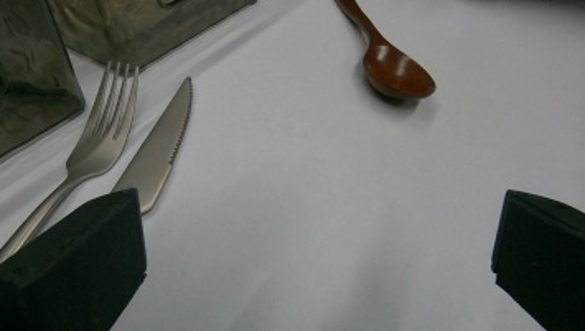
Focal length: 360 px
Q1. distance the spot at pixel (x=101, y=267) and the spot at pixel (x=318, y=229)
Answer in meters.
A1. Around 0.110 meters.

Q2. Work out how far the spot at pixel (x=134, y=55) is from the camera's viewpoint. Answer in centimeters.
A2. Around 21.9 centimeters.

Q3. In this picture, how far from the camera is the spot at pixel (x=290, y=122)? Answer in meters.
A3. Around 0.212 meters.

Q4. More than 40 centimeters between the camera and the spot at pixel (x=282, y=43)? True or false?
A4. False.

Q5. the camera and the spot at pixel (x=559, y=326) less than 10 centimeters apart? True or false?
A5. True.

